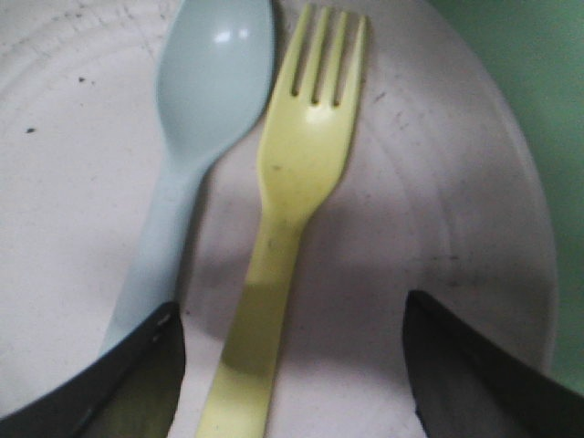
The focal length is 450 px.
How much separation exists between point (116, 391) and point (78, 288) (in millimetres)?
76

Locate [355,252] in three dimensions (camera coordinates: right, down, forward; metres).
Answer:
(0.019, 0.013, 0.132)

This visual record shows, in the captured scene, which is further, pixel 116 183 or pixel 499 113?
pixel 116 183

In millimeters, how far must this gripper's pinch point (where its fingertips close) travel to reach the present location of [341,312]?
21

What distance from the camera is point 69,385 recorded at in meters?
0.077

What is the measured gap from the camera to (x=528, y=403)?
2.62 inches

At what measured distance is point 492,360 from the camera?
0.263 feet

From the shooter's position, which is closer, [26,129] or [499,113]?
[499,113]

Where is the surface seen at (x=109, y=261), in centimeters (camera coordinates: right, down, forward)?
(-5.5, 1.6, 13.9)

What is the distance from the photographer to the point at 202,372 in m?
0.139

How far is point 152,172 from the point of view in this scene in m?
0.134

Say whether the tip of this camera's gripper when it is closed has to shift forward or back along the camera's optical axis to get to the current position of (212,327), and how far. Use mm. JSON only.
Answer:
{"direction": "forward", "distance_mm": 21}

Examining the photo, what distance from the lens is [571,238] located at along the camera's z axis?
0.431ft

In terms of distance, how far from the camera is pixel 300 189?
12.6cm

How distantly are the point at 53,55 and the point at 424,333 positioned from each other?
0.413 ft

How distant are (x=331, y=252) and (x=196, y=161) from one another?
0.047 meters

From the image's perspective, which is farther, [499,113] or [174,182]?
[174,182]

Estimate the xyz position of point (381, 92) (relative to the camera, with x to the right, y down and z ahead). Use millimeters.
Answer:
(25, -31, 121)

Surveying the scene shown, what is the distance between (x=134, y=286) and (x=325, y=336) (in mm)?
59

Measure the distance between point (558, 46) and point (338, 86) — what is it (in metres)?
0.061

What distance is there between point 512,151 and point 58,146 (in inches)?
4.94

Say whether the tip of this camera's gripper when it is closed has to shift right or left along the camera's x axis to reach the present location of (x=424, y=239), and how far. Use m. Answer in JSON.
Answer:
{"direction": "right", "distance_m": 0.035}

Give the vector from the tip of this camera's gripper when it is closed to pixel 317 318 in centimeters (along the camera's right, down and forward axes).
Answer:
(0.5, 0.1, 1.8)

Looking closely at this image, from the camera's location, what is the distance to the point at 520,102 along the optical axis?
127mm

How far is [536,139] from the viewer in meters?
0.128
